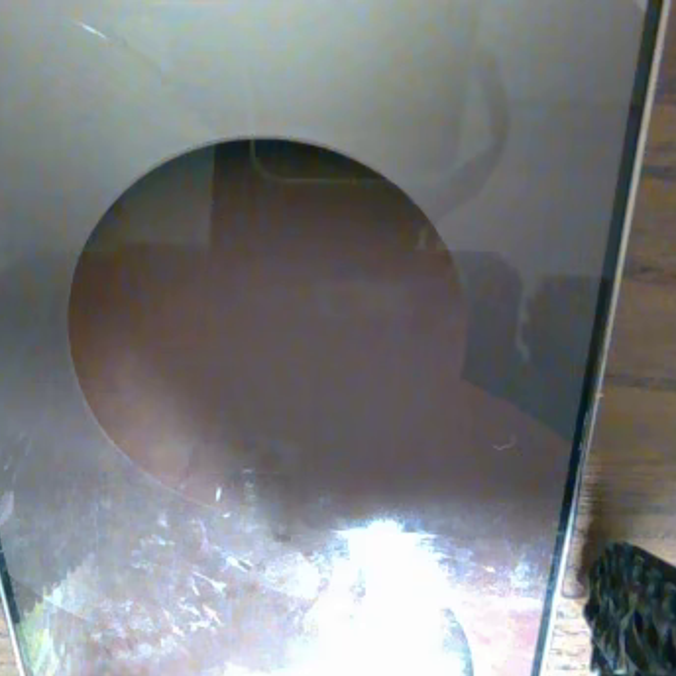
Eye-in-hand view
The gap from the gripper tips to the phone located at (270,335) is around 4 cm.
